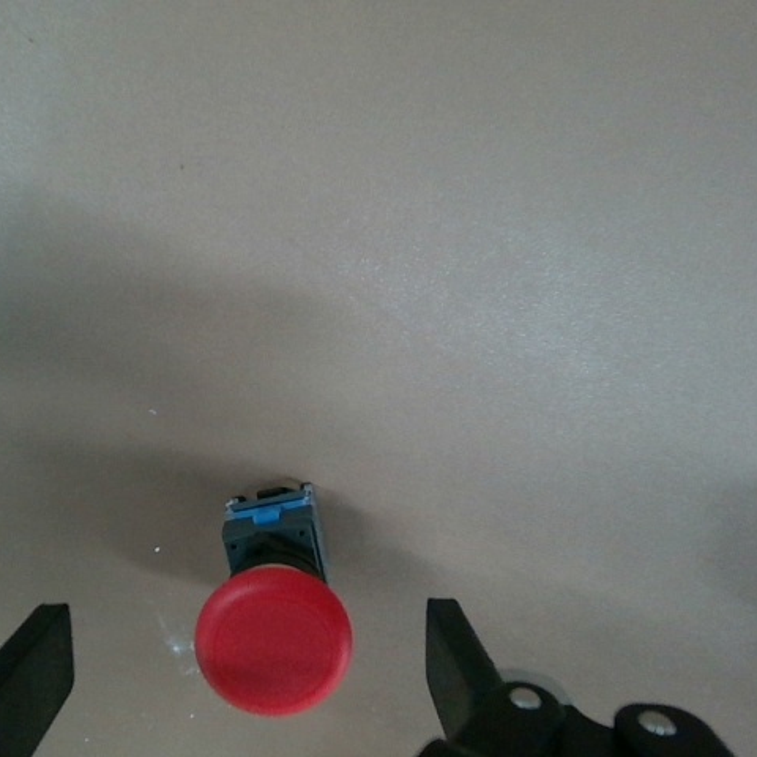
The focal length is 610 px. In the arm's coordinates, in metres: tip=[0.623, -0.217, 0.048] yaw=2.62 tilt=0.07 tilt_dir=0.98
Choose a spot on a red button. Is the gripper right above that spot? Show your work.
Red button: at (273, 644)
Spot straight below the gripper: (252, 616)
Gap right in the image ≈ 0.006 m
Gap up in the image ≈ -0.005 m
Image right, in the arm's axes = (cos(yaw), sin(yaw)) = (cos(2.62), sin(2.62)) = (-0.867, 0.498)
Image up, in the arm's axes = (-sin(yaw), cos(yaw)) = (-0.498, -0.867)
Move = gap right * image right + gap up * image up = 0.006 * (-0.867, 0.498) + (-0.005) * (-0.498, -0.867) = (-0.003, 0.007) m
Target = tip + move = (0.623, -0.217) + (-0.003, 0.007) = (0.620, -0.210) m
Length of the move = sqrt((-0.003)^2 + 0.007^2) = 0.008 m
Lined up (within 0.02 m)? 0.008 < 0.02, so yes
